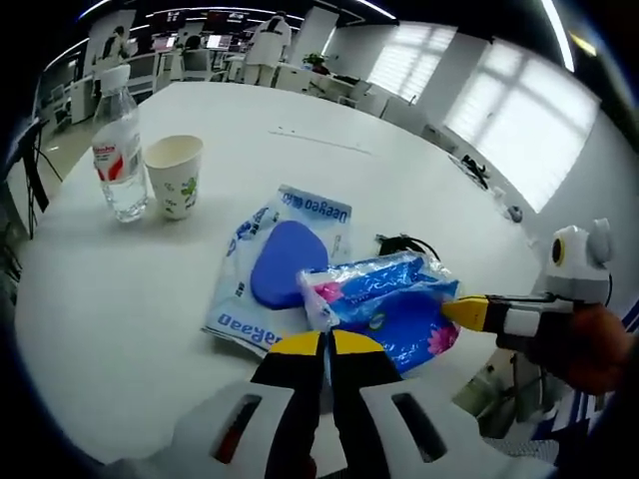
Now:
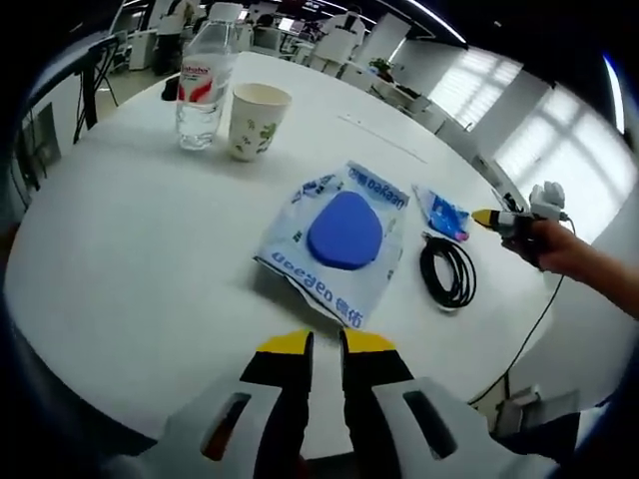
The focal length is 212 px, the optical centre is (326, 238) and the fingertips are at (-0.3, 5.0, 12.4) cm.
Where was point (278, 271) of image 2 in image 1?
[226, 336]
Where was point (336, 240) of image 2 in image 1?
[280, 280]
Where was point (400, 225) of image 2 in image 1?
[347, 239]
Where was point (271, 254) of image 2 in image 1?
[217, 320]
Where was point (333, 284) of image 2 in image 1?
[284, 328]
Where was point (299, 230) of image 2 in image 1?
[240, 281]
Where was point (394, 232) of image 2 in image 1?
[341, 248]
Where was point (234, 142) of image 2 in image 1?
[162, 205]
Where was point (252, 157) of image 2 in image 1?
[183, 214]
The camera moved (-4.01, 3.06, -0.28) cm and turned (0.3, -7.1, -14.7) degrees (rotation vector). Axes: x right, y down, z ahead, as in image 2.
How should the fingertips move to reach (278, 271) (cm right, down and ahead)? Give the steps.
Match in image 1: (226, 336)
Lens distortion: too large to triangulate
Estimated depth ≈ 14.0 cm
Right of the camera ≈ -3.3 cm
Down from the camera ≈ 2.3 cm
Offset = (right, down, depth) − fingertips = (-3.3, 2.3, 14.0) − (-0.3, 5.0, 12.4) = (-3.0, -2.7, 1.6) cm
Between the fingers? no
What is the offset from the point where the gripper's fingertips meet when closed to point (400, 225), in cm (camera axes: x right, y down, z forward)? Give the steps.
Match in image 1: (347, 239)
Lens distortion: too large to triangulate
Estimated depth ≈ 27.4 cm
Right of the camera ≈ 10.0 cm
Down from the camera ≈ -1.8 cm
Offset = (right, down, depth) − fingertips = (10.0, -1.8, 27.4) − (-0.3, 5.0, 12.4) = (10.3, -6.8, 15.0) cm
Between the fingers? no
